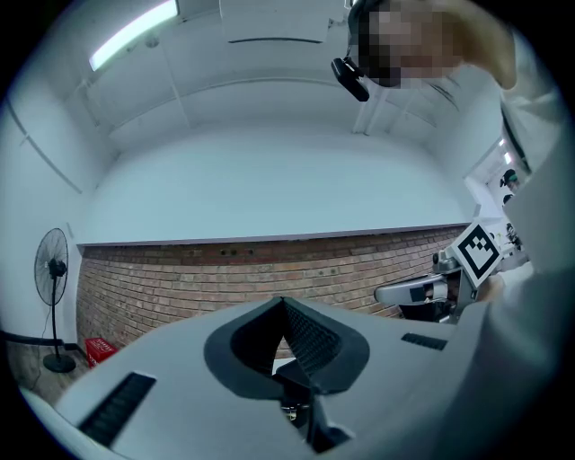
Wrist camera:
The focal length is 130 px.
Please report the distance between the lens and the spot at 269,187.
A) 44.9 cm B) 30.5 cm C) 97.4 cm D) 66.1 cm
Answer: C
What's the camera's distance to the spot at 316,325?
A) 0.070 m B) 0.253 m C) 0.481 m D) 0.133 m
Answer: A
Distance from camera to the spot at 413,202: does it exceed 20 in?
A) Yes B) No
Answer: A
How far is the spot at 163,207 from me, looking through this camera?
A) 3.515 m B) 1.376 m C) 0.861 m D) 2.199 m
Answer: C
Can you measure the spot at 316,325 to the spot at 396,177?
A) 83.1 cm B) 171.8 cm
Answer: B
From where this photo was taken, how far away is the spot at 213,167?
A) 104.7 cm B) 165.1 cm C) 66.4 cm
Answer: A
